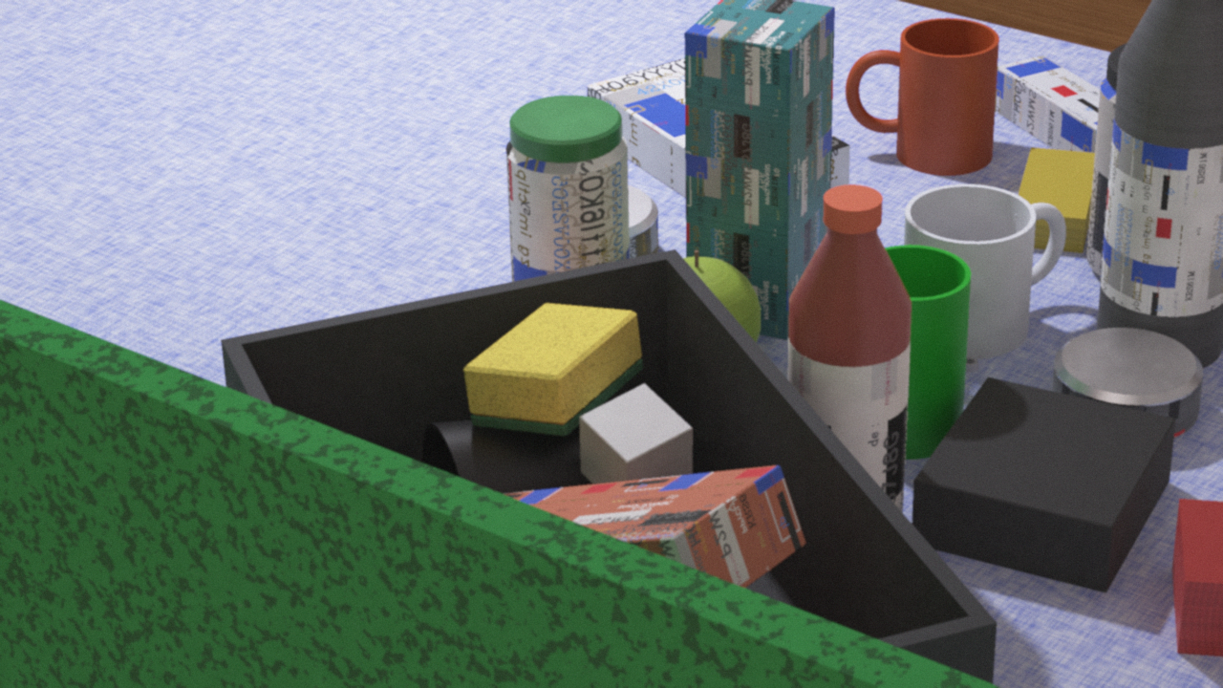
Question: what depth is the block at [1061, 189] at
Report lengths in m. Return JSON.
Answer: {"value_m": 1.73}

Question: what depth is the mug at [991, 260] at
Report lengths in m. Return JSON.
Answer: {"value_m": 1.55}

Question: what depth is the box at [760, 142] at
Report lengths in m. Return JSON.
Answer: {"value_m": 1.55}

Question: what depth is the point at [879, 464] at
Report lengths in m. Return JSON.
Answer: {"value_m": 1.38}

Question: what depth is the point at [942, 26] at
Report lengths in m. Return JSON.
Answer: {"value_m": 1.82}

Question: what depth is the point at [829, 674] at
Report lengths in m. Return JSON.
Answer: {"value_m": 0.79}

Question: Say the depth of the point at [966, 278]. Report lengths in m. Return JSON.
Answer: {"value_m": 1.46}

